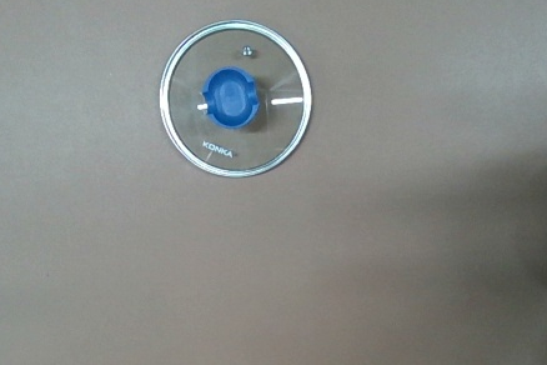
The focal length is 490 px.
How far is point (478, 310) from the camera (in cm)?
60.4
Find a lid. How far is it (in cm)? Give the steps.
Location: (235, 98)
Endpoints: (181, 44), (290, 153)
Apparent span = √((290 − 181)² + (153 − 44)²) = 154 px
Actual span ≈ 17.2 cm
Distance = focal length × actual span ÷ apparent span = 490 × 17.2 ÷ 154 = 54.7 cm
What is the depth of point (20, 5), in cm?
54.0
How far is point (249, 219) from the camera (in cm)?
58.6
